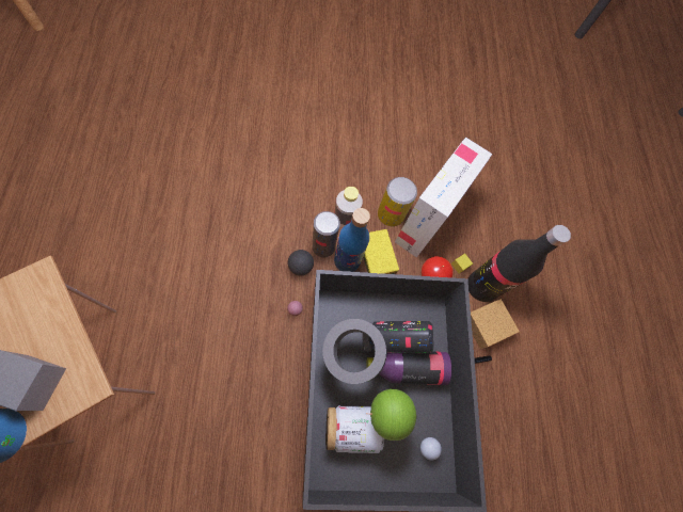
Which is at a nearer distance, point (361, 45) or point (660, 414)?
point (660, 414)

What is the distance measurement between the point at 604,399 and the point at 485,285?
0.36 metres

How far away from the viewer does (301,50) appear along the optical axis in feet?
3.69

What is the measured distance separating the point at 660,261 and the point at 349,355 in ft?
2.65

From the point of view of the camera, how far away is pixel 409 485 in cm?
76.7

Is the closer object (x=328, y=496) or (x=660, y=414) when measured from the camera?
(x=328, y=496)

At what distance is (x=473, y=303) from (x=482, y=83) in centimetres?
64.9

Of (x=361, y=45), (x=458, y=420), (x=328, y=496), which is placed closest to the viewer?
(x=328, y=496)

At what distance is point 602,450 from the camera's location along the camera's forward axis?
2.709ft

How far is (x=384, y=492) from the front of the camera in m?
0.75

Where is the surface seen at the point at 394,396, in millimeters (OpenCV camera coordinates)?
(90, 238, 685)

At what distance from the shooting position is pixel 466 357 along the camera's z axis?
2.499 ft

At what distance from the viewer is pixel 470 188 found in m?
1.02

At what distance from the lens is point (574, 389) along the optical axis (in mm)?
864

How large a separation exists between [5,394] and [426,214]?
68.3cm

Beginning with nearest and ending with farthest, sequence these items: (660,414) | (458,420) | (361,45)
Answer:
(458,420) → (660,414) → (361,45)

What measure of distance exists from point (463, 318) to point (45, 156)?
1006 millimetres

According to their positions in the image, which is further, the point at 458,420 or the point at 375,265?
the point at 375,265

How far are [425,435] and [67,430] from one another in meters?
0.68

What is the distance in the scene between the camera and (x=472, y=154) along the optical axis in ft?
2.59

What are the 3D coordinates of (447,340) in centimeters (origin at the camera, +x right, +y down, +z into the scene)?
(22.9, 18.3, 87.1)

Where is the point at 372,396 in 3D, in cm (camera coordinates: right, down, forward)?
(6.4, 28.5, 81.8)

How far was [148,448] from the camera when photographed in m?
0.75
